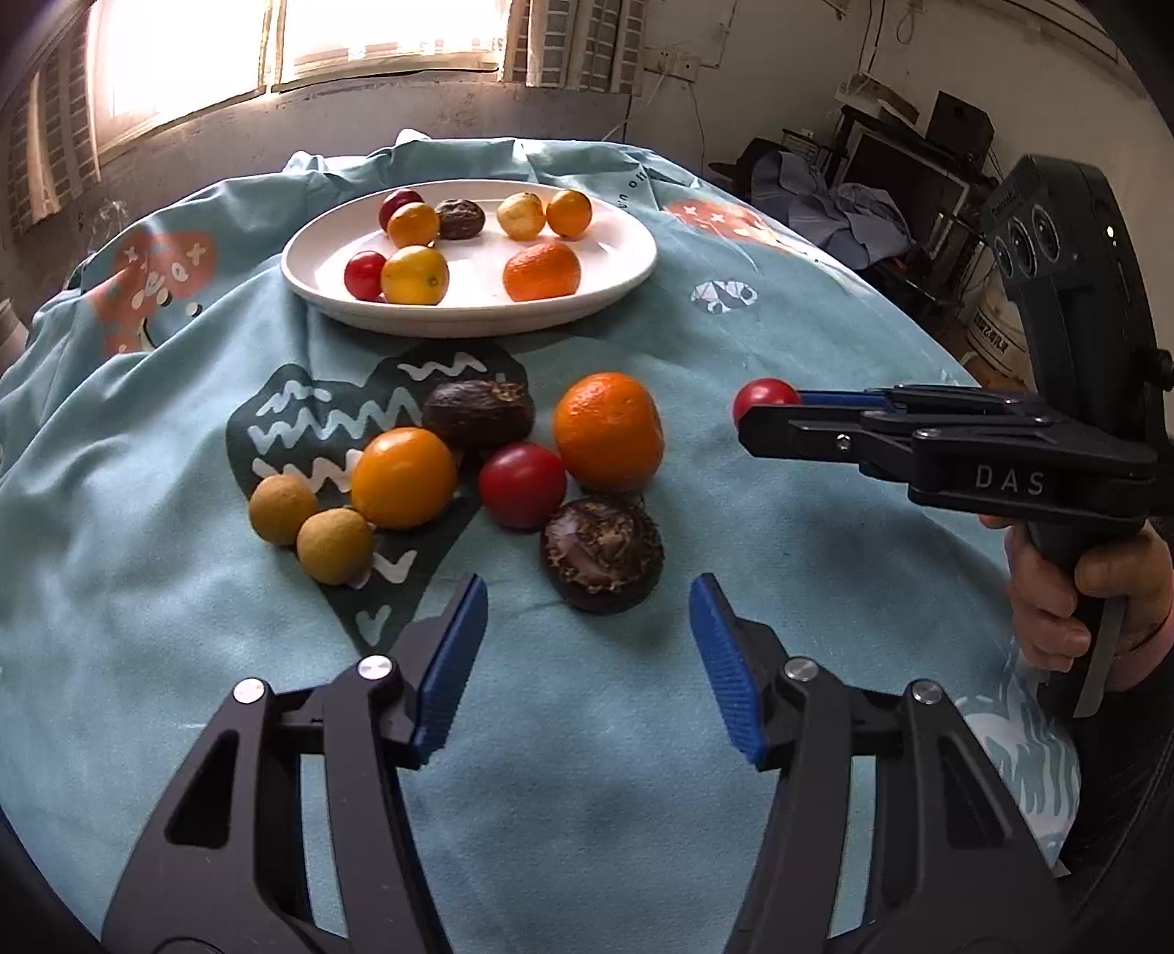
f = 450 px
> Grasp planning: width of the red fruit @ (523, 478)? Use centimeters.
Width-wise, the red fruit @ (523, 478) comes in at 3.1 cm.
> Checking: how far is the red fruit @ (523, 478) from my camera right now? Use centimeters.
The z-distance from the camera to the red fruit @ (523, 478) is 15.4 cm.
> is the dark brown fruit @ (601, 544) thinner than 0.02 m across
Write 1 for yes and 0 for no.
0
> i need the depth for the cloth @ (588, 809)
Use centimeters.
The cloth @ (588, 809) is at a depth of 10.4 cm.
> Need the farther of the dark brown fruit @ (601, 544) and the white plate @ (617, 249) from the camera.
Between the white plate @ (617, 249) and the dark brown fruit @ (601, 544), the one that lies farther from the camera is the white plate.
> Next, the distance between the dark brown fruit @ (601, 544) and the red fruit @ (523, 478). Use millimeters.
The dark brown fruit @ (601, 544) and the red fruit @ (523, 478) are 35 mm apart.
